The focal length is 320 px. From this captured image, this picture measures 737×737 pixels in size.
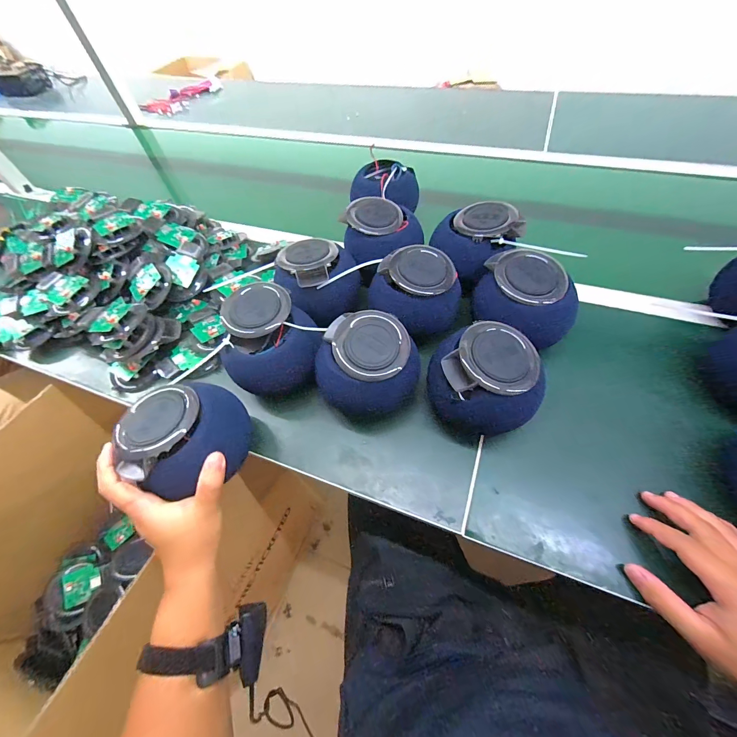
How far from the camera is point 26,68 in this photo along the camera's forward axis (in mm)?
1276

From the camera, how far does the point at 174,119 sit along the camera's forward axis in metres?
1.08

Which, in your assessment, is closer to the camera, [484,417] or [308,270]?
[484,417]

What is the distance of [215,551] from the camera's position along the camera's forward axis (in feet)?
1.18

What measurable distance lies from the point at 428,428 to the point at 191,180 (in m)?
1.21

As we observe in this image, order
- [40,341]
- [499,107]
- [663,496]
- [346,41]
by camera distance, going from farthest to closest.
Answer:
[346,41]
[499,107]
[40,341]
[663,496]

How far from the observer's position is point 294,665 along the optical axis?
880 millimetres

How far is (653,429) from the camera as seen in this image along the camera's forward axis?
0.43m

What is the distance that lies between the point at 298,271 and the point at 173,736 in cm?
50.0

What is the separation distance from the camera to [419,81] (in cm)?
198.6

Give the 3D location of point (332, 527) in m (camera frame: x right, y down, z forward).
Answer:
(-0.117, 0.518, 1.053)

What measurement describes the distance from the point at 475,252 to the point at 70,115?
75.33 inches

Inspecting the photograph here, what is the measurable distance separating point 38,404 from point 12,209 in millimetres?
618

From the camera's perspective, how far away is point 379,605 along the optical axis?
44.5cm

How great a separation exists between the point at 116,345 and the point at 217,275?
193mm

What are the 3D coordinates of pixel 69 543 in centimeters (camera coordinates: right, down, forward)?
(-58.5, 34.2, 63.1)

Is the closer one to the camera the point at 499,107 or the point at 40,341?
the point at 40,341

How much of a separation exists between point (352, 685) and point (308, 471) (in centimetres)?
27.1

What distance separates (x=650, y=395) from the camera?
1.451 feet

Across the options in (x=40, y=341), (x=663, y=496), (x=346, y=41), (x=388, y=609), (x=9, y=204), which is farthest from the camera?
(x=346, y=41)

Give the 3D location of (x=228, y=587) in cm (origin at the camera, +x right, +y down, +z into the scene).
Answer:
(-26.7, 41.7, 61.5)

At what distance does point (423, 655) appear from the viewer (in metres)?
0.38

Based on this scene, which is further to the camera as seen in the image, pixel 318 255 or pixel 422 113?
pixel 422 113
